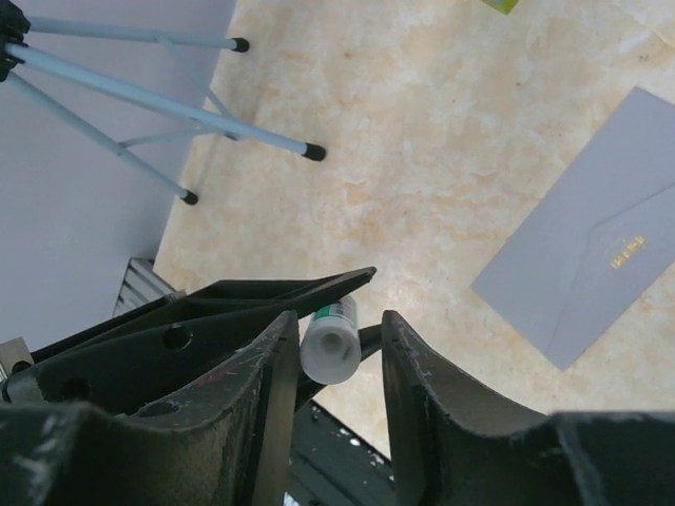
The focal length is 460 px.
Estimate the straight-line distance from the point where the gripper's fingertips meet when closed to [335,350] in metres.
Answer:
0.02

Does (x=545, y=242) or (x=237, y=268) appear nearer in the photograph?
(x=545, y=242)

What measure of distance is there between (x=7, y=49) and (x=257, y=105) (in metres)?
0.30

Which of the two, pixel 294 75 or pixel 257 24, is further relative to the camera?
pixel 257 24

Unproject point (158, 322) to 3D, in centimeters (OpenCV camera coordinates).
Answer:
(-6.8, 2.6, 17.5)

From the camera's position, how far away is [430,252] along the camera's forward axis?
0.47 meters

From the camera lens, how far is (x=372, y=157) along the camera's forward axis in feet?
1.69

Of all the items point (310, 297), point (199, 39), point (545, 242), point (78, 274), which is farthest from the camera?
point (78, 274)

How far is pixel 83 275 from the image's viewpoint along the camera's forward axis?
0.73 m

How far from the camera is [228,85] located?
67.1 centimetres

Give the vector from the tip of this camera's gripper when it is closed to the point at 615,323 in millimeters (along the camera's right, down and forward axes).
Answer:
(228, 36, 217)

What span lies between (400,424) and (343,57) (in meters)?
0.53

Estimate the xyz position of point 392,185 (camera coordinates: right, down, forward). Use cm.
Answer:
(6.1, -7.4, 49.9)

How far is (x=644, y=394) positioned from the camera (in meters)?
0.35

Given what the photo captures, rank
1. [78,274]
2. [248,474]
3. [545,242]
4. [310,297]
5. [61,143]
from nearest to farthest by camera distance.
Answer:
[248,474] < [310,297] < [545,242] < [61,143] < [78,274]

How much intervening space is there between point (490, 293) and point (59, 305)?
2.138 ft

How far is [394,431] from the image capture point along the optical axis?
102mm

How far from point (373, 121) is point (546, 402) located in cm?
33.9

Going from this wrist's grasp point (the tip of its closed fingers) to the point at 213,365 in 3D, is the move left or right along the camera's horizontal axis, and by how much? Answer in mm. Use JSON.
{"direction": "left", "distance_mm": 43}

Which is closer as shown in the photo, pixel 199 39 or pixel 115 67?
pixel 199 39

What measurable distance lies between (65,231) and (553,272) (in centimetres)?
66.4

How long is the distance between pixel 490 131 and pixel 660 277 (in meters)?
0.20

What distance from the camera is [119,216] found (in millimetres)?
742

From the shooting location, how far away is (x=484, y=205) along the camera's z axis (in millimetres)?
437

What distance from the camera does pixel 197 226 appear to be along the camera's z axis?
2.257 feet

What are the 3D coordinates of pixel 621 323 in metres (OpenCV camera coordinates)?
(0.233, 0.057, 0.363)

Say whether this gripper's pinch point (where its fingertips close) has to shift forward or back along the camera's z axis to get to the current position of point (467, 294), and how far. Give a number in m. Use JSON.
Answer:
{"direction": "forward", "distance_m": 0.292}
